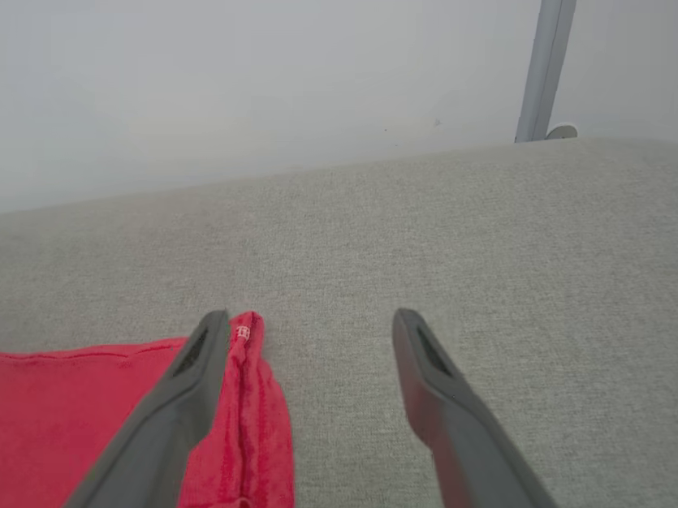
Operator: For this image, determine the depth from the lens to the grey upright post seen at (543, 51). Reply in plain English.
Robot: I'd estimate 50.0 cm.
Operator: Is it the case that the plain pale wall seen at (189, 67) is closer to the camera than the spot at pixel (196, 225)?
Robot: no
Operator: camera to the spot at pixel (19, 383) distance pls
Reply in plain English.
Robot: Approximately 22.7 cm.
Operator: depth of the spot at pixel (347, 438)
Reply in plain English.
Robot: 19.7 cm, roughly.
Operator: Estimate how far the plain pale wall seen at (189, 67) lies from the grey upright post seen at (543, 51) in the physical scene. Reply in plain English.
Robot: Just about 42.6 cm.
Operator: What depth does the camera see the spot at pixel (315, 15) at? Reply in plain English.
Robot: About 43.9 cm.
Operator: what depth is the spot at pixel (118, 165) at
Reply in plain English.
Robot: The camera is 54.0 cm from the spot at pixel (118, 165).
